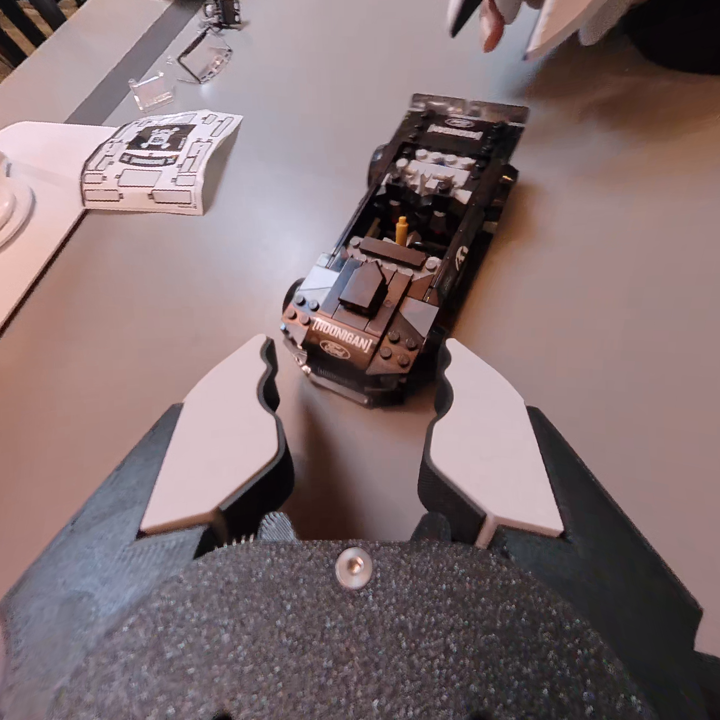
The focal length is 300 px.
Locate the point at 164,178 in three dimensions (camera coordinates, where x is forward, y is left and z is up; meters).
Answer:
(0.216, 0.140, 0.130)

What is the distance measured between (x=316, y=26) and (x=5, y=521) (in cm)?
42.5

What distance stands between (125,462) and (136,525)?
0.060 feet

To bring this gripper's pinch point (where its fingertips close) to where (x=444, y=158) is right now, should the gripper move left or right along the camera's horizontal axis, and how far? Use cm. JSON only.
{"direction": "right", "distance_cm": 4.6}

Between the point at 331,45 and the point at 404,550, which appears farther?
the point at 331,45

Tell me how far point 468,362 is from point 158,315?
18.7 cm

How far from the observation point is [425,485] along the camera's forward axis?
0.245 ft

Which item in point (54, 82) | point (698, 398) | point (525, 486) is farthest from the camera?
point (54, 82)

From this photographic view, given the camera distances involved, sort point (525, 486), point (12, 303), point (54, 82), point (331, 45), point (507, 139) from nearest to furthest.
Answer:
point (525, 486) < point (507, 139) < point (12, 303) < point (331, 45) < point (54, 82)

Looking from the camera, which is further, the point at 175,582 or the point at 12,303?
the point at 12,303

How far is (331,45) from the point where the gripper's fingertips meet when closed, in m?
0.282

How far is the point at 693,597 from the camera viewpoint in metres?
0.106

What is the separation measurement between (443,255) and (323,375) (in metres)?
0.079

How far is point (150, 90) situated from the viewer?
26.7cm

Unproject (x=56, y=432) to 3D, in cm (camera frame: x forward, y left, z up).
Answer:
(17.3, 17.4, -4.2)

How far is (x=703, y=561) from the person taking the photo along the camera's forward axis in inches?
4.30

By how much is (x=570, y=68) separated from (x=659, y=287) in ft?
0.557

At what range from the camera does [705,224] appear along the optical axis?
0.151 metres

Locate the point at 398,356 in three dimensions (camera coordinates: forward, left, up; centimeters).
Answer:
(12.5, -1.6, 0.1)

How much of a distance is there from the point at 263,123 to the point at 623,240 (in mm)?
257

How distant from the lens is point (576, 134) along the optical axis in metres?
0.183

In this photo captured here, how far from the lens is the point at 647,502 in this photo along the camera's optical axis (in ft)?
0.387

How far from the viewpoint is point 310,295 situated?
0.139 m

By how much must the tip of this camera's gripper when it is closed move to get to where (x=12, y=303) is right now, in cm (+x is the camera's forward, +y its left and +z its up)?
(6.6, 24.0, 2.9)

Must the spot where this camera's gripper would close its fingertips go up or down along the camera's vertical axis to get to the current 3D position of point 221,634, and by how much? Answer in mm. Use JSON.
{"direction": "down", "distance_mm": 48}

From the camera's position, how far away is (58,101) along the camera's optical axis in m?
0.301
